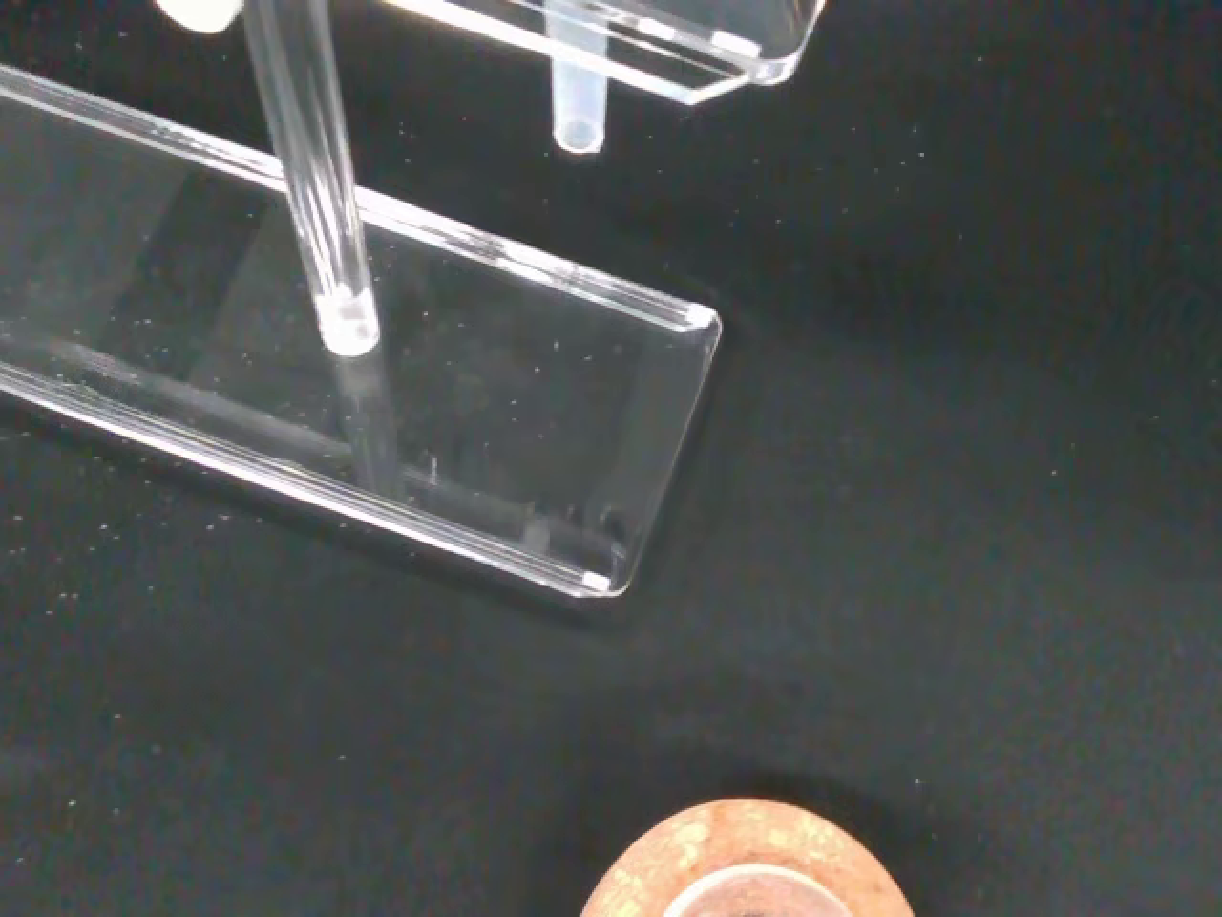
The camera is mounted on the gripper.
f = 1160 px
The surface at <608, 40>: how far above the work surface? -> 7.1 inches.
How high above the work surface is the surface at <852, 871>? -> 1.2 inches.
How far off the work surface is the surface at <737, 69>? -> 7.2 inches.
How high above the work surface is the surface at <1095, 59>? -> 0.0 inches.
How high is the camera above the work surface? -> 11.7 inches.
